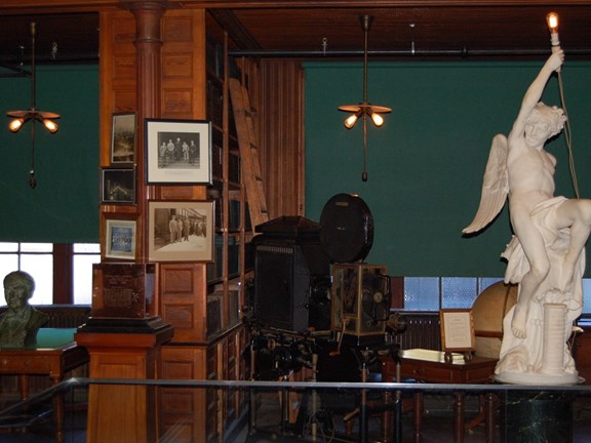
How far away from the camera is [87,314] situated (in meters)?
8.03

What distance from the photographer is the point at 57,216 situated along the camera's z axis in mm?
8138

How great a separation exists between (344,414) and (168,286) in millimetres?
2186

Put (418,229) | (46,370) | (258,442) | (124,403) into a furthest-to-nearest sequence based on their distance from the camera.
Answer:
1. (418,229)
2. (46,370)
3. (258,442)
4. (124,403)

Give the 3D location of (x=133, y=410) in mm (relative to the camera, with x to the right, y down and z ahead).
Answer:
(-756, 886, 3629)

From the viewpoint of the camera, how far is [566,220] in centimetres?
497

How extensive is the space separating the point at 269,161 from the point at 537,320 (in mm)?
3628

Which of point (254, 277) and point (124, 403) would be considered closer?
point (124, 403)

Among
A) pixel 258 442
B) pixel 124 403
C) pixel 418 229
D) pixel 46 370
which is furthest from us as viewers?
pixel 418 229

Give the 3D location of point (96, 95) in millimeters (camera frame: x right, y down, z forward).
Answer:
(-2076, -1315, 8115)

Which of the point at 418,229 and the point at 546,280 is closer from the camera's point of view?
the point at 546,280

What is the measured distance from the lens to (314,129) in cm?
801

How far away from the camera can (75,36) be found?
7.38m

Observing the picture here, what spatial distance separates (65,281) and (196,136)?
344 cm

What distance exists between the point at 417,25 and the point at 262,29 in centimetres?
139

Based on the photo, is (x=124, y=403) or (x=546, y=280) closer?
(x=124, y=403)

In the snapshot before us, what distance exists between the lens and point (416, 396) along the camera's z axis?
3842mm

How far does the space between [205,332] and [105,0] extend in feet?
8.42

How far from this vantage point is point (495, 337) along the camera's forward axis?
6.21 meters

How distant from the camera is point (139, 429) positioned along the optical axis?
3646mm

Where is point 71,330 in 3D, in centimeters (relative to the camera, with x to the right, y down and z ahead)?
(-202, 99, 701)

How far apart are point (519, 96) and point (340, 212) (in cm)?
306

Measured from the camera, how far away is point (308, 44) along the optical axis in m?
7.62
